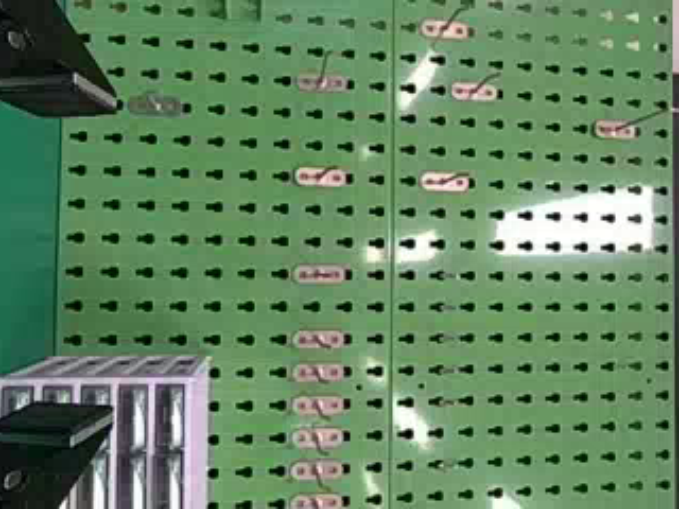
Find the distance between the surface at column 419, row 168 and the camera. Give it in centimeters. 71.9 centimeters
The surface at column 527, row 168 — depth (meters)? 0.747 meters
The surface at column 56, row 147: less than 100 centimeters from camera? yes
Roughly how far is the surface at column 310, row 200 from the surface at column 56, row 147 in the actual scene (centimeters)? 36.8 centimeters
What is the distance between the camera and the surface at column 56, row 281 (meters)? 0.632 meters
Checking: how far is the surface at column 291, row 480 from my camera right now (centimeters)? 67.6 centimeters
